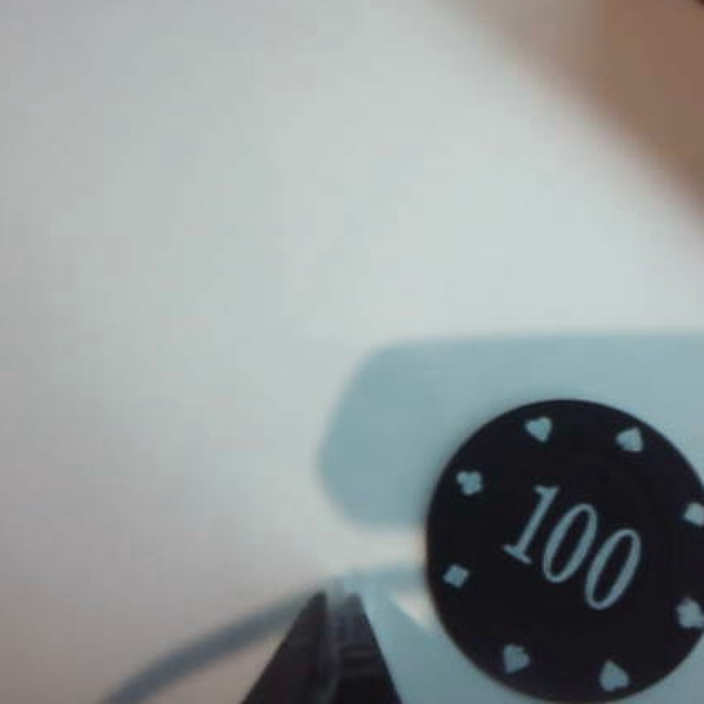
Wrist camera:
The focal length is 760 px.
Determine the axial distance between the fingertips and the black chip located at (576, 563). Report lengths in cm. A rough figure will do. Answer in JSON. Answer: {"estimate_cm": 1}
Which way to the black chip located at (576, 563) from the tool tip, left or right? Answer in JSON. Answer: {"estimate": "right"}
